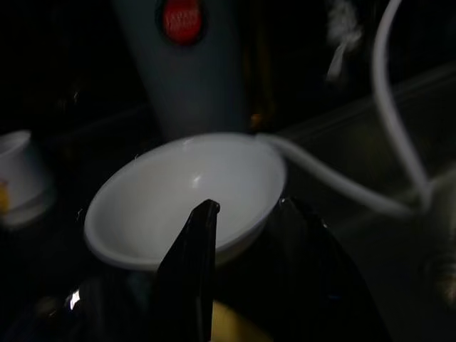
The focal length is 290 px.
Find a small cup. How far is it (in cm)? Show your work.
Position in the image: (27, 192)
Endpoints: (27, 131), (27, 223)
Span in the image = 223 - 131 = 92 px
Physical span: about 10.4 cm
Depth = focal length * physical span / span in the image = 290 * 10.4 / 92 = 32.8 cm
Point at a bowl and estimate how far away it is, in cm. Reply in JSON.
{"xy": [138, 213], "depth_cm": 24.7}
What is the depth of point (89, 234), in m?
0.191
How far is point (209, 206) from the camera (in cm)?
9.6
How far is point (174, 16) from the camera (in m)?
0.243
